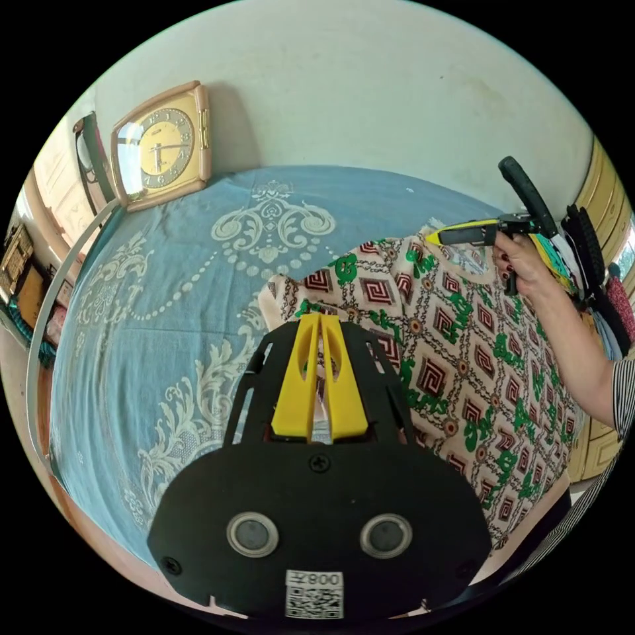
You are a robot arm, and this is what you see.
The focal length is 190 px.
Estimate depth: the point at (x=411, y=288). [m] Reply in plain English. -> The distance between the lens and the point at (x=411, y=288) is 0.291 m.
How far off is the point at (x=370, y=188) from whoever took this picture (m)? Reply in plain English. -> The camera is separated from the point at (x=370, y=188) by 0.447 m.
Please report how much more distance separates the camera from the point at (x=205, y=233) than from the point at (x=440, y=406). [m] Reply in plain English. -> The point at (x=205, y=233) sits deeper in the scene than the point at (x=440, y=406), by 0.126 m.
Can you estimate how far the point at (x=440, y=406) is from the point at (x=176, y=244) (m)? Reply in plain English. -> Measured in 3D, the distance from the point at (x=176, y=244) to the point at (x=440, y=406) is 0.587 m.
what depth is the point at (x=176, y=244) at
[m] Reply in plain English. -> Measured from the camera, the point at (x=176, y=244) is 0.323 m away.
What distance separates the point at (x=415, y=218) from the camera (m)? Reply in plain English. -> The z-distance from the camera to the point at (x=415, y=218) is 0.396 m.
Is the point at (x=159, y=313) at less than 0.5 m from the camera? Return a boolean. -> true
